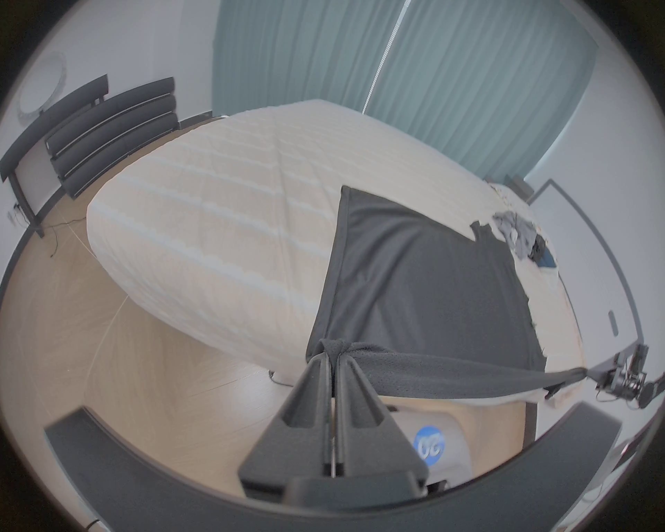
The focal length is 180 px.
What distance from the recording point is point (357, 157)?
0.460 m

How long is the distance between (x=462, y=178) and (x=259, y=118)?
102.3cm

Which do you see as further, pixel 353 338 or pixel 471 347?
pixel 471 347

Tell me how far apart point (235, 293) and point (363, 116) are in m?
1.278

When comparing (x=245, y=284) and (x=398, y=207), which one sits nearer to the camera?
(x=245, y=284)

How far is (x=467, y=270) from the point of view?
1.059ft

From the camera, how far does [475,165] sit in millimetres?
1267

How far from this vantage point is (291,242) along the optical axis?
0.777ft

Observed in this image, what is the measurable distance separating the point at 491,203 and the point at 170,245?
1.295m

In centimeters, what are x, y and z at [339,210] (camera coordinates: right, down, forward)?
(1.4, -9.5, 30.2)

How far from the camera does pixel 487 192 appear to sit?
0.919 metres

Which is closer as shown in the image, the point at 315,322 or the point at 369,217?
the point at 315,322

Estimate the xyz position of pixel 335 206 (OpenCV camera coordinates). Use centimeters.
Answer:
(0.7, -10.3, 30.6)

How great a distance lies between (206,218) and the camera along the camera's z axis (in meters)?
0.217

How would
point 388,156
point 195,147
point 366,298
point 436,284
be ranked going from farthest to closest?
point 388,156, point 195,147, point 436,284, point 366,298

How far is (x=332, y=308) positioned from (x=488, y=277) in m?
0.395

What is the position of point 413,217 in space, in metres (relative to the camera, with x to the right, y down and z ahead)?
(0.173, -0.102, 0.355)

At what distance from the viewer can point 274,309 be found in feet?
0.626

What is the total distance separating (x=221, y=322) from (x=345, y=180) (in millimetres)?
349

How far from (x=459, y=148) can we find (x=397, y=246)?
170.6cm

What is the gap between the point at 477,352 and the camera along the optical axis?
22.1 cm

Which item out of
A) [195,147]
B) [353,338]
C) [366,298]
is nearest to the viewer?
[353,338]

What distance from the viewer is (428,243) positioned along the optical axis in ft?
1.066
